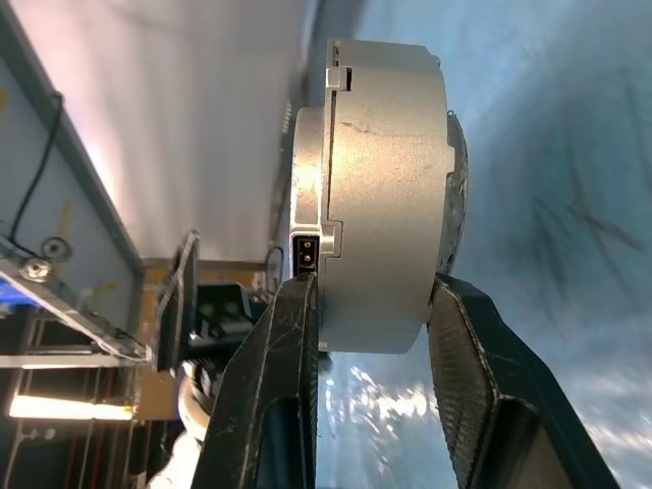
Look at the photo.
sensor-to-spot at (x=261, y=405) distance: 2.4 inches
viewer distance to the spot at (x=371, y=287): 3.5 inches
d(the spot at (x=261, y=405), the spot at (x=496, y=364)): 1.5 inches
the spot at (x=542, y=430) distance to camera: 2.2 inches
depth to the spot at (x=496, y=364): 2.5 inches
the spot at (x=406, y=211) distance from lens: 3.3 inches
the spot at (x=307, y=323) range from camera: 3.0 inches
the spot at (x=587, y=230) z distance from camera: 4.8 inches
